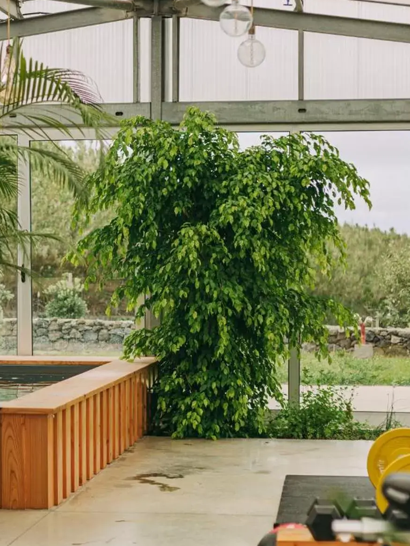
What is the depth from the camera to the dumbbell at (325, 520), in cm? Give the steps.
Opposite edges: (323, 500), (323, 541)
True size across the view ≈ 12.0 cm
Size in the image = 541 − 500 = 41 px
Focal length ≈ 1120 px
Distance = focal length × true size ÷ size in the image = 1120 × 12.0 ÷ 41 = 327.8 cm
